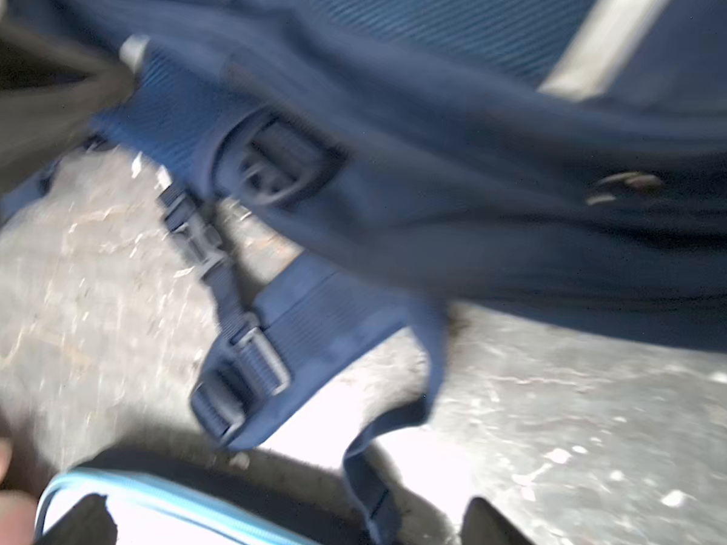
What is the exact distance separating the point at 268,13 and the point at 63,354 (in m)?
0.258

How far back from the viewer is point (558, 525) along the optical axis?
183 mm

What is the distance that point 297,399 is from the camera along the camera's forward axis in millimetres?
199

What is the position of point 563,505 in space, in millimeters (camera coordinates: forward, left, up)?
(182, -79, -89)

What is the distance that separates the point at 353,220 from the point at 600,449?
0.131 metres

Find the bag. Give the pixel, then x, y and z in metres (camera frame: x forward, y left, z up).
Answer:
(484, 137), at (0.121, -0.031, 0.034)

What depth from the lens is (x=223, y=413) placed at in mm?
201

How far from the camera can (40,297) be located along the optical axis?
0.264 metres

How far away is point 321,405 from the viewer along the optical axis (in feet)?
0.682

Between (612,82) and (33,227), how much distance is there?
343 millimetres

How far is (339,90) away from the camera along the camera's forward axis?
0.426 ft

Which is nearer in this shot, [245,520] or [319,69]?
[319,69]

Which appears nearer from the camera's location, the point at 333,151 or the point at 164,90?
the point at 333,151

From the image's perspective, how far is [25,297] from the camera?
0.269 metres

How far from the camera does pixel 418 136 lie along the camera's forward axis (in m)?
0.125

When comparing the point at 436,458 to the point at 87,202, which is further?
the point at 87,202

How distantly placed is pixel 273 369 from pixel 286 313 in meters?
0.027

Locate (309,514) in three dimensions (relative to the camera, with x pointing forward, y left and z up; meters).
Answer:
(0.202, 0.029, -0.115)
